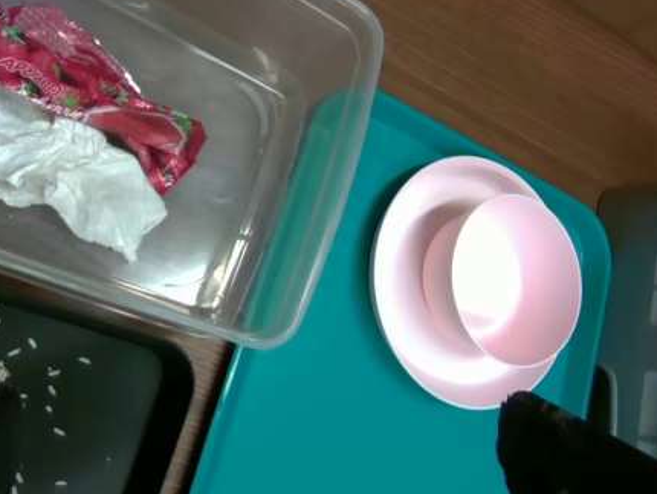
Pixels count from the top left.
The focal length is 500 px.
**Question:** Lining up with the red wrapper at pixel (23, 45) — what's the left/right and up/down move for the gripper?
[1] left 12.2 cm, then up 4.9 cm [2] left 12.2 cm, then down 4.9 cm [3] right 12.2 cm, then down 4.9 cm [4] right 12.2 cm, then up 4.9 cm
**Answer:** 1

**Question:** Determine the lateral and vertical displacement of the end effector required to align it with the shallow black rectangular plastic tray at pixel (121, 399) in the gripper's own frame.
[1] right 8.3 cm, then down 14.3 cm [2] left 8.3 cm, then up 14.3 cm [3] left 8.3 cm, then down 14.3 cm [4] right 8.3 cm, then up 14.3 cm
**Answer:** 3

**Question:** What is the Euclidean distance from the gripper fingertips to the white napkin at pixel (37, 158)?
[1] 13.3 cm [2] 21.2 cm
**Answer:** 2

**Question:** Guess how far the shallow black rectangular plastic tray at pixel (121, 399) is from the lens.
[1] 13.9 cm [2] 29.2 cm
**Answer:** 2

